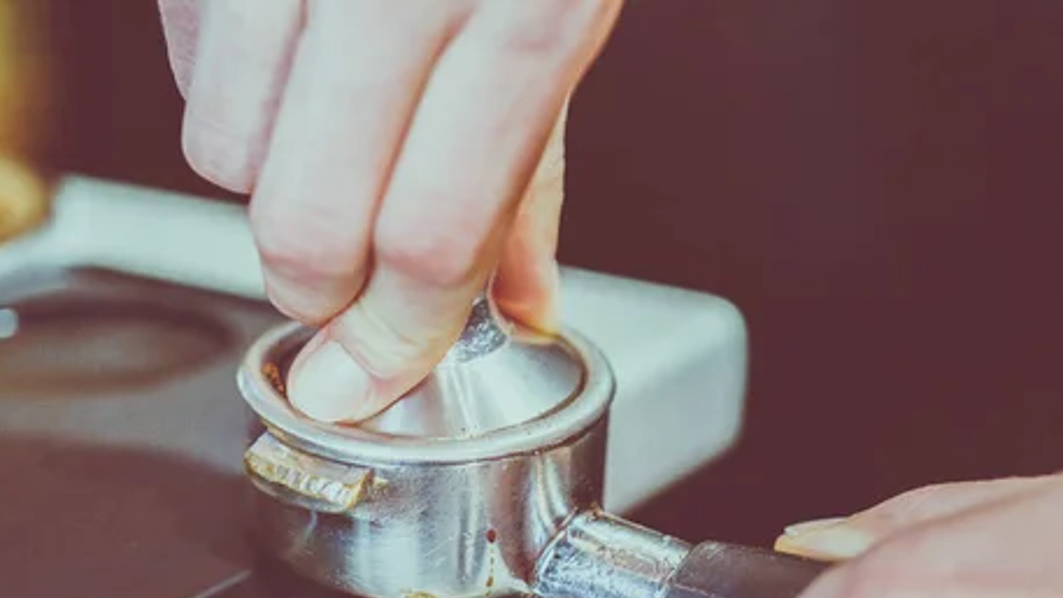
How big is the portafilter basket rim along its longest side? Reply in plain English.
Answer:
Tip to tip, the portafilter basket rim measures about 68 mm.
